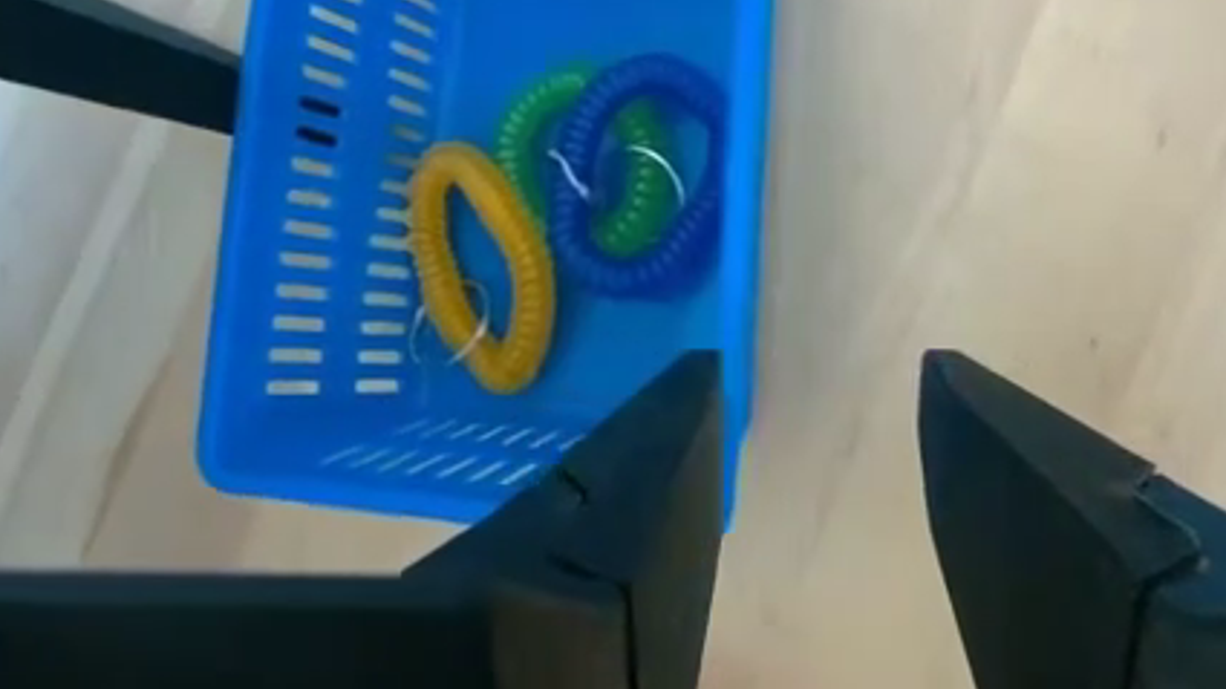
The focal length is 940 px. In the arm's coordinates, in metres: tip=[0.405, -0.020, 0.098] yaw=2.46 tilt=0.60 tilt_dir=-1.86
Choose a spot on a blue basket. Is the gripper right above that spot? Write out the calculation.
Blue basket: at (494, 108)
Where the gripper would land: (898, 404)
Offset right in the picture ≈ -0.100 m
Offset up in the picture ≈ 0.076 m
Picture right, in the arm's axes = (cos(yaw), sin(yaw)) = (cos(2.46), sin(2.46)) = (-0.777, 0.630)
Picture up, in the arm's axes = (-sin(yaw), cos(yaw)) = (-0.630, -0.777)
Move = offset right × picture right + offset up × picture up = -0.100 × (-0.777, 0.630) + 0.076 × (-0.630, -0.777) = (0.030, -0.122) m
Goal = tip + move = (0.405, -0.020) + (0.030, -0.122) = (0.435, -0.142) m
Distance to move = √(0.030² + (-0.122)²) = 0.126 m
Lined up (within 0.02 m)? 0.126 ≥ 0.02, so no
